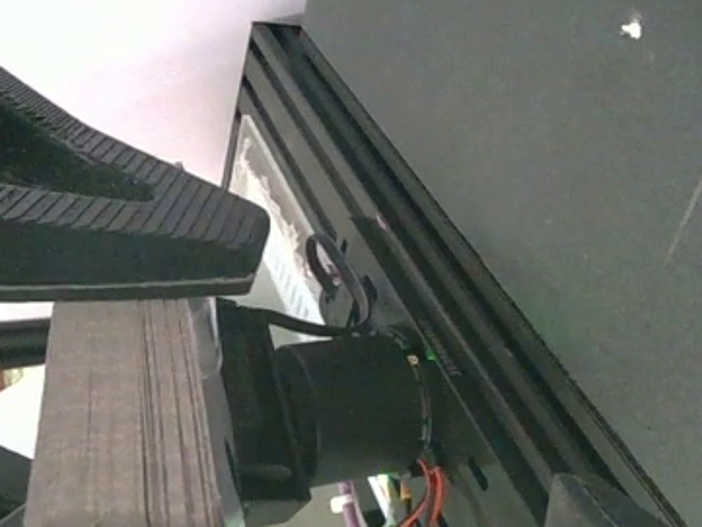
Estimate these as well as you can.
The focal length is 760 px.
> From where the camera is, is the surface at 232,170 the more distant one compared to the surface at 131,179?
yes
> How far is the surface at 376,391 from me, looking through this camera? No need to be exact. Use a full sentence.
Along the camera's viewing axis, the surface at 376,391 is 32 cm out.
> From the camera's point of view, which is nearer: the surface at 683,193 or the surface at 45,257? Use a full sentence.
Comparing how far the surface at 683,193 and the surface at 45,257 are from the camera, the nearer is the surface at 45,257.
